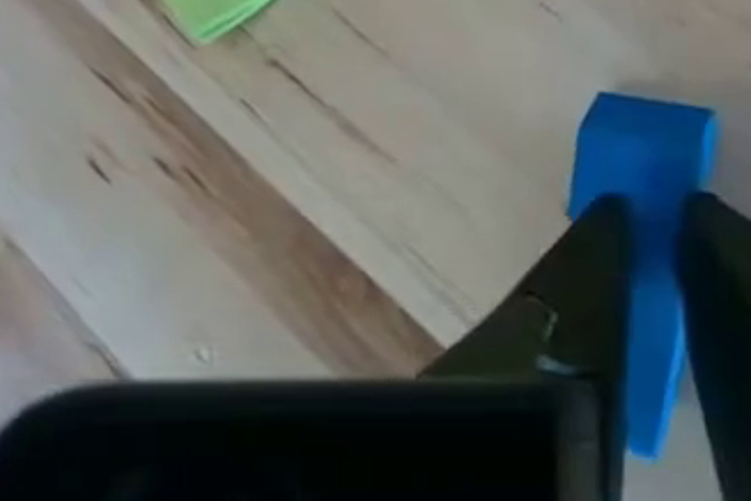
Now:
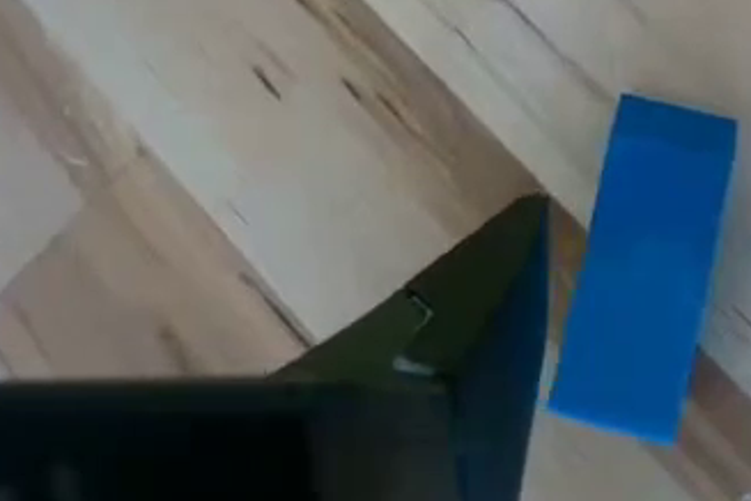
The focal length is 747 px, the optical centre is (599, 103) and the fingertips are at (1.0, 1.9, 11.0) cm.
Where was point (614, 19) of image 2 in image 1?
[367, 65]
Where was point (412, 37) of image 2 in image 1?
[203, 110]
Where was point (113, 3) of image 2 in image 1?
out of view
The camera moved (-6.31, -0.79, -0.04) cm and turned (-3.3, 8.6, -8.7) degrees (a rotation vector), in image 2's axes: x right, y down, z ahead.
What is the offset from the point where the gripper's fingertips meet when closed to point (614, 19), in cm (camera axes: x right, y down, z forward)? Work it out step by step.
Match in image 1: (367, 65)
Lens distortion: small
Without the rotation = (367, 65) rotated by (3.3, -8.6, 8.7) degrees = (248, -28)
Parallax in x = 248 - 614 = -366 px
Pixels from centre = 248 - 599 = -351 px
Depth = (focal length * move right - pixels from centre * move ahead) / parallax = (747 * (-6.31) - (-351) * (-0.04)) / (-366) = (-4713.57 - 14.04) / (-366) = -4727.61 / (-366) = 12.9 cm
Right of the camera = (x - centre x) * depth / focal length = (614 - 599) * 12.9 / 747 = 0.3 cm
Down from the camera = (y - centre y) * depth / focal length = (19 - 103) * 12.9 / 747 = -1.5 cm
Offset = (right, down, depth) - fingertips = (0.3, -1.5, 12.9) - (1.0, 1.9, 11.0) = (-0.7, -3.4, 1.9) cm
Would closing now pinch that exact spot? no
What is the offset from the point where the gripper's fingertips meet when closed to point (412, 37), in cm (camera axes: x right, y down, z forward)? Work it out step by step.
Match in image 1: (203, 110)
Lens distortion: small
Without the rotation = (203, 110) rotated by (3.3, -8.6, 8.7) degrees = (52, -10)
Parallax in x = 52 - 412 = -360 px
Pixels from centre = 52 - 599 = -547 px
Depth = (focal length * move right - pixels from centre * move ahead) / parallax = (747 * (-6.31) - (-547) * (-0.04)) / (-360) = (-4713.57 - 21.88) / (-360) = -4735.45 / (-360) = 13.2 cm
Right of the camera = (x - centre x) * depth / focal length = (412 - 599) * 13.2 / 747 = -3.3 cm
Down from the camera = (y - centre y) * depth / focal length = (37 - 103) * 13.2 / 747 = -1.2 cm
Offset = (right, down, depth) - fingertips = (-3.3, -1.2, 13.2) - (1.0, 1.9, 11.0) = (-4.3, -3.1, 2.2) cm
Would closing now pinch that exact spot? no
